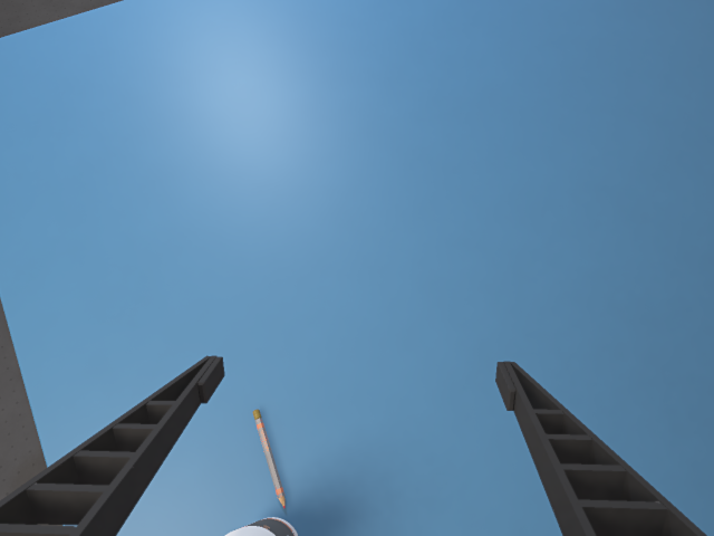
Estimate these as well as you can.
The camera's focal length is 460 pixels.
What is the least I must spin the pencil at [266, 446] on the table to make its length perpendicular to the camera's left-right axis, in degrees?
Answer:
23°
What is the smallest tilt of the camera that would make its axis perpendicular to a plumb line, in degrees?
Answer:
65°
